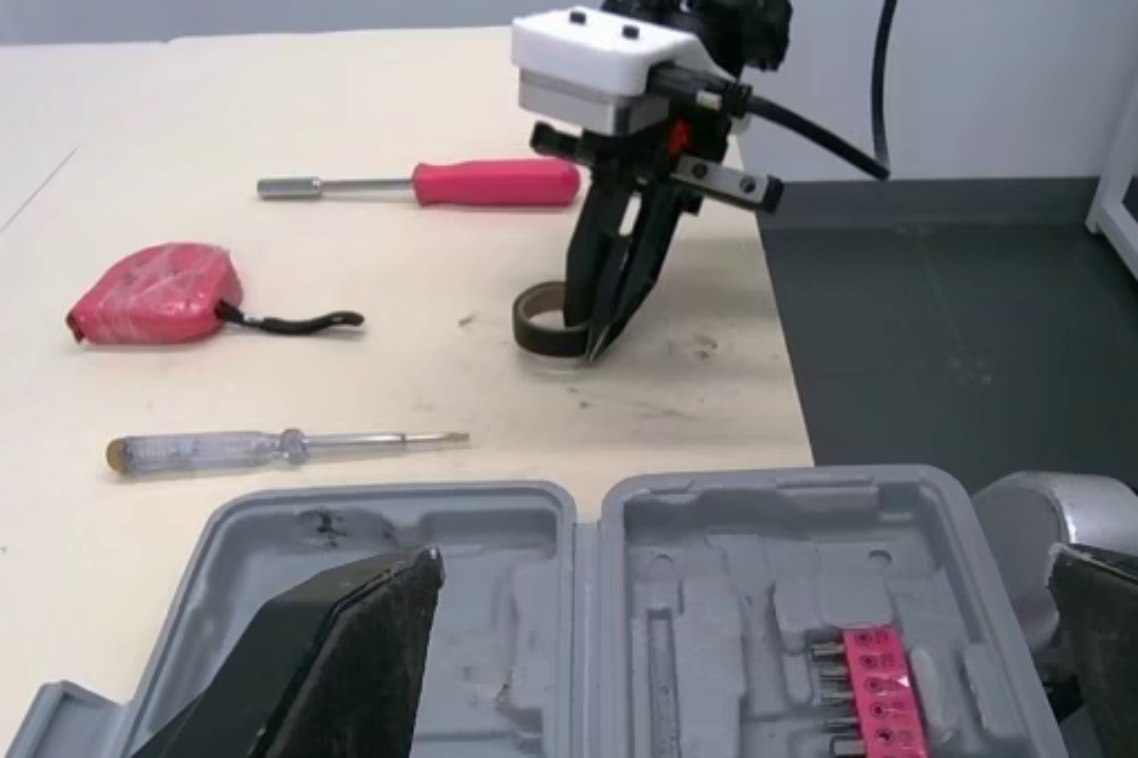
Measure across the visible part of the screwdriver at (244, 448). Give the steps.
True span ~ 13.1 cm
Edge pixels: (106, 457), (467, 436)
Span in pixels = sqrt((467 - 106)**2 + (457 - 436)**2) = 362 px
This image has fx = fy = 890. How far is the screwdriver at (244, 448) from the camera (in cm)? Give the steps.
Depth = focal length * true span / span in pixels = 890 * 13.1 / 362 = 32.2 cm
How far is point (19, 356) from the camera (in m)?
0.370
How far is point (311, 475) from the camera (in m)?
0.321
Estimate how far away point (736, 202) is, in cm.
32.1
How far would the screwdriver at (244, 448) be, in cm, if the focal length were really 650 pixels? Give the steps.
Depth = focal length * true span / span in pixels = 650 * 13.1 / 362 = 23.5 cm
